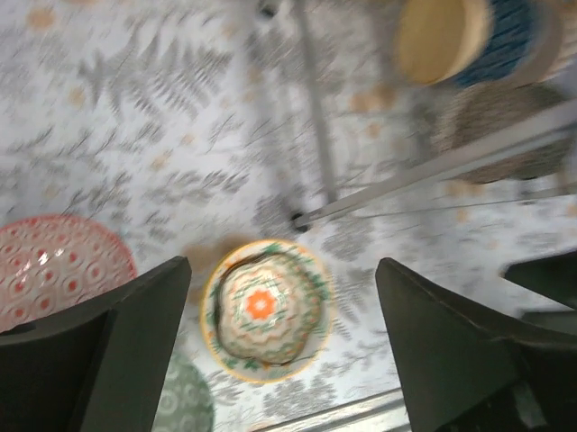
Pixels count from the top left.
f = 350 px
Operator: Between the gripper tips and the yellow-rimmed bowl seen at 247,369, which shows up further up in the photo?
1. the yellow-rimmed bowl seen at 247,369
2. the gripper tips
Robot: 2.
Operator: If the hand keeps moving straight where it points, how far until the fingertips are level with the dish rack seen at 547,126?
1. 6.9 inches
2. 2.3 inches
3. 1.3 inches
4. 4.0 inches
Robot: 3.
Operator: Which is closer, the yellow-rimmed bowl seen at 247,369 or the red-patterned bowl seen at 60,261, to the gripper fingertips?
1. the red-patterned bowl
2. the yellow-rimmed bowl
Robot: 2.
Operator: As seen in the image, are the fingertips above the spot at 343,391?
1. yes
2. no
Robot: 1.
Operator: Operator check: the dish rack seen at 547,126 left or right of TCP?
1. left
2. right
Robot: 2.
